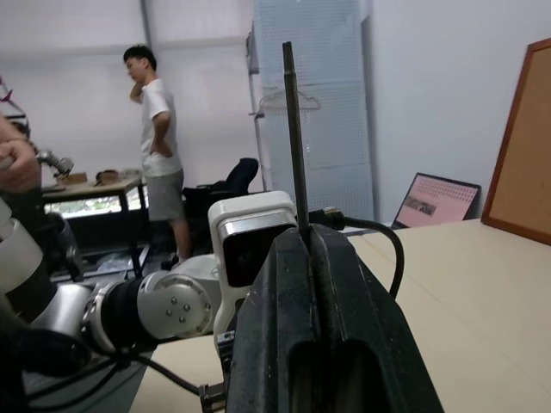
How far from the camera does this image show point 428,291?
1.599ft

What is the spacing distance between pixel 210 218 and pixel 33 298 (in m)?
0.206

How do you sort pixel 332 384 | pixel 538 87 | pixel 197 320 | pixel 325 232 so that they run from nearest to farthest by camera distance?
pixel 332 384 → pixel 325 232 → pixel 197 320 → pixel 538 87

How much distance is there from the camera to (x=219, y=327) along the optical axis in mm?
201

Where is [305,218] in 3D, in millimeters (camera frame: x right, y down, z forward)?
(10, 3, 98)

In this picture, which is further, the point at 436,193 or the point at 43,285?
the point at 436,193

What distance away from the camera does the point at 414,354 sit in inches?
2.31

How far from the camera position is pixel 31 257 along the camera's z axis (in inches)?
11.06

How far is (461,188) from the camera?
97.9 centimetres

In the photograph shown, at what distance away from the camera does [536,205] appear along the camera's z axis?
2.148 ft

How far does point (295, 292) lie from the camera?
6.6cm

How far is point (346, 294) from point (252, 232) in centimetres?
10.3

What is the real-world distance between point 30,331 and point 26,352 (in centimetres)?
1.7

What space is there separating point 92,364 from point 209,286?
5.76 inches

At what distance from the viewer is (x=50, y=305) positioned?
0.973 feet

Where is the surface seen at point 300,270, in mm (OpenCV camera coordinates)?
(6, 14, 72)
